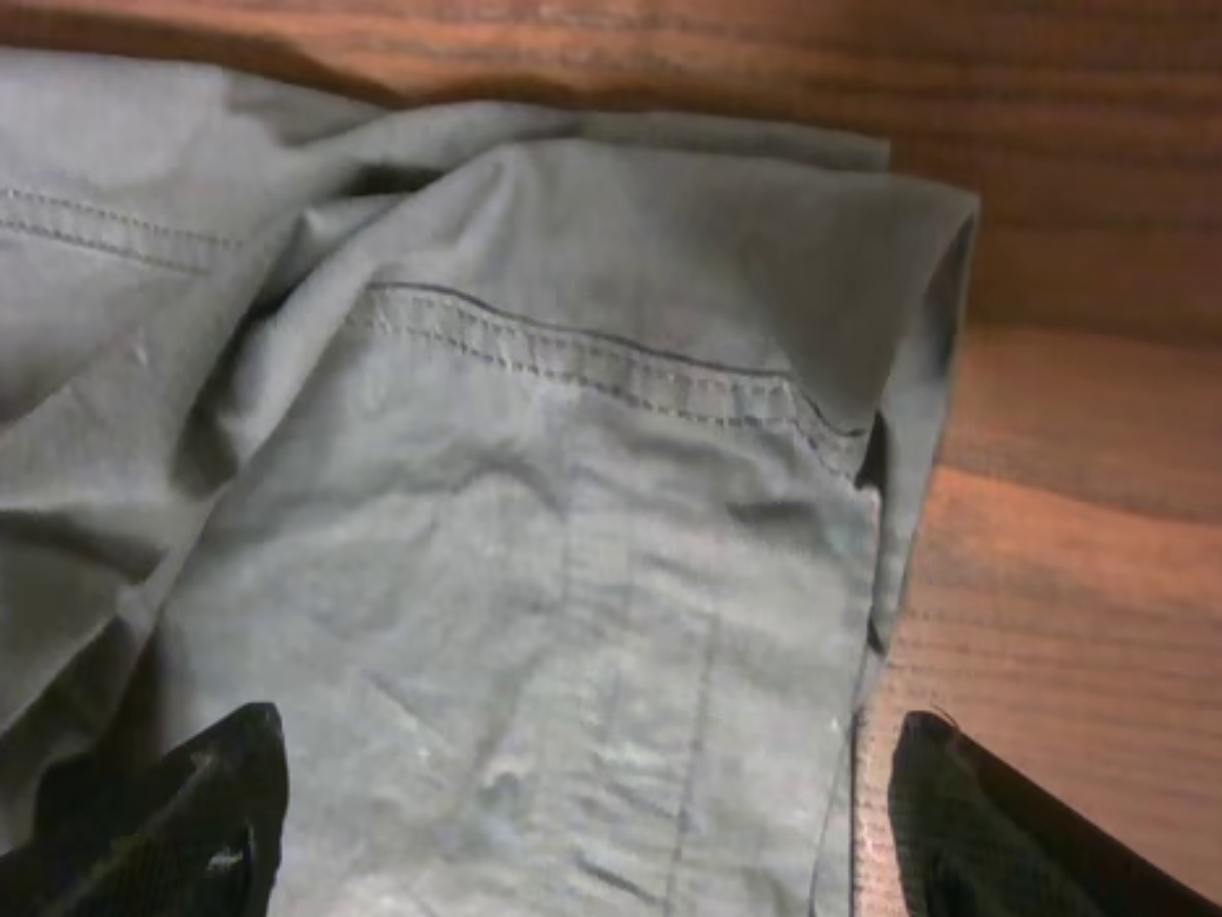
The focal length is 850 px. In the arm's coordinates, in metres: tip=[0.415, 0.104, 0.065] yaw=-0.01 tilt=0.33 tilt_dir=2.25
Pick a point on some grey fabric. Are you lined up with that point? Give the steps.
Grey fabric: pixel (327, 401)
Going straight down, the gripper lands at: (671, 583)
Error right in the image ≈ -0.070 m
Error up in the image ≈ 0.033 m
Image right, in the arm's axes = (cos(yaw), sin(yaw)) = (cos(-0.01), sin(-0.01)) = (1.000, -0.010)
Image up, in the arm's axes = (-sin(yaw), cos(yaw)) = (0.010, 1.000)
Move = error right · image right + error up · image up = -0.070 · (1.000, -0.010) + 0.033 · (0.010, 1.000) = (-0.070, 0.034) m
Goal = tip + move = (0.415, 0.104) + (-0.070, 0.034) = (0.345, 0.138) m
Length of the move = √((-0.070)² + 0.034²) = 0.078 m
Lined up (within 0.02 m)? 0.078 ≥ 0.02, so no
